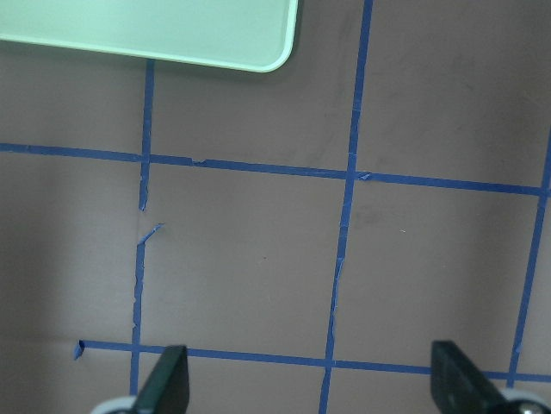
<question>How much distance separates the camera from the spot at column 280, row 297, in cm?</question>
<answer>49.2 centimetres.</answer>
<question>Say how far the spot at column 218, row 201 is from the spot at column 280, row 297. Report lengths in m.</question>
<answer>0.140 metres.</answer>
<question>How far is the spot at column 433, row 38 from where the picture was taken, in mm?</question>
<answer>454 millimetres.</answer>
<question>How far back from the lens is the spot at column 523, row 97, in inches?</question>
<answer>18.2 inches.</answer>
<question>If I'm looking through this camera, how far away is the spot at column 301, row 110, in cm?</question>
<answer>46.4 centimetres.</answer>
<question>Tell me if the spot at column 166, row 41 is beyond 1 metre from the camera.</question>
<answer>No.</answer>
